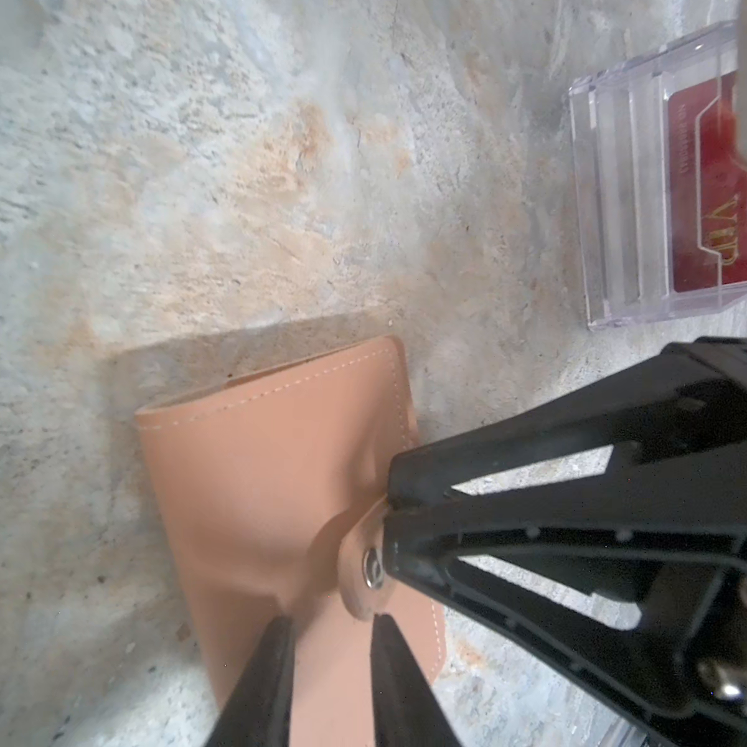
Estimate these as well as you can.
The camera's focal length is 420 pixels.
Question: For alignment with the red credit card seen at 713,194, would you move the gripper left or right?
1) right
2) left
Answer: 1

Question: How far ahead of the fingertips, in the direction they point, is the red credit card seen at 713,194?
1) 27.2cm
2) 13.4cm
Answer: 2

Question: What is the up/down distance the TCP must travel in the tool frame to align with the red credit card seen at 713,194?
1) 7.8cm up
2) 7.8cm down
Answer: 1

